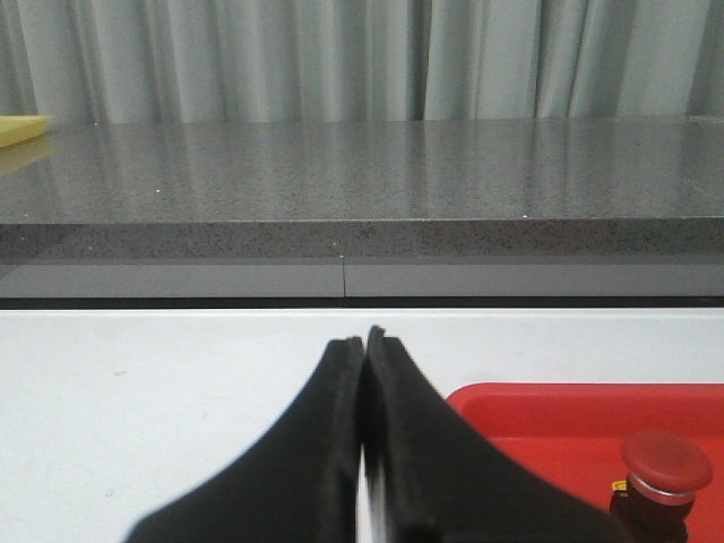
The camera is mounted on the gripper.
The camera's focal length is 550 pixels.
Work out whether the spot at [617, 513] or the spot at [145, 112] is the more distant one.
The spot at [145, 112]
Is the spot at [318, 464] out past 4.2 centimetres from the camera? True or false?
True
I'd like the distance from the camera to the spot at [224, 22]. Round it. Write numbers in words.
One hundred eight centimetres
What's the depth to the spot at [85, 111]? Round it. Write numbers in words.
One hundred sixteen centimetres
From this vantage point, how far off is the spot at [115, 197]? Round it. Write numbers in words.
Sixty-four centimetres
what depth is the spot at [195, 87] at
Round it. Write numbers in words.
One hundred eleven centimetres
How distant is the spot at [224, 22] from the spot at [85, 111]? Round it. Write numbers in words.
Thirty-five centimetres
